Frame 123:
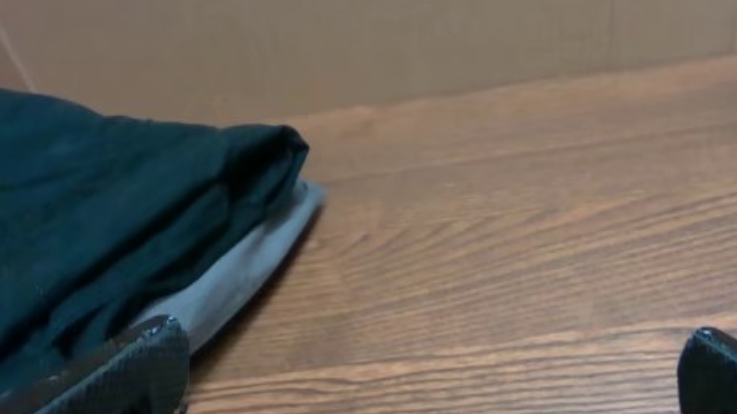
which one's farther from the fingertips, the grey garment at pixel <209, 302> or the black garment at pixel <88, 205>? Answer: black garment
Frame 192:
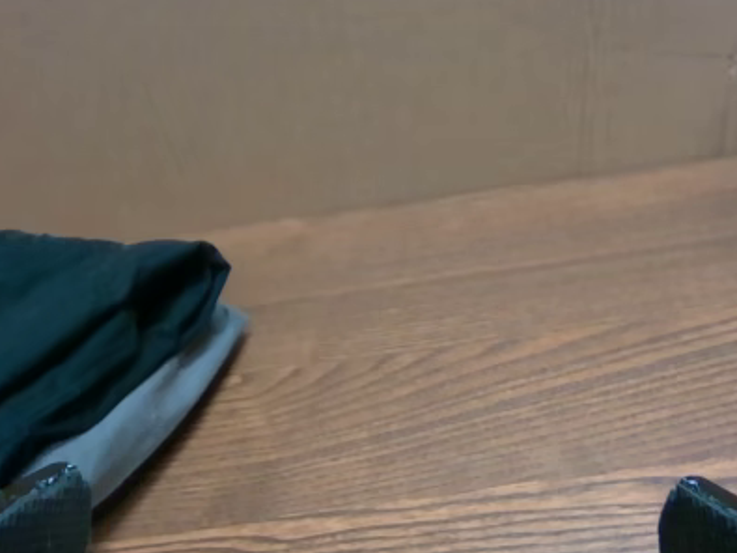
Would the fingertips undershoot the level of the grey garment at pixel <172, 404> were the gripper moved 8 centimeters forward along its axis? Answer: yes
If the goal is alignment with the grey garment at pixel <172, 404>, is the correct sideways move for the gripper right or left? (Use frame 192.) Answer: left
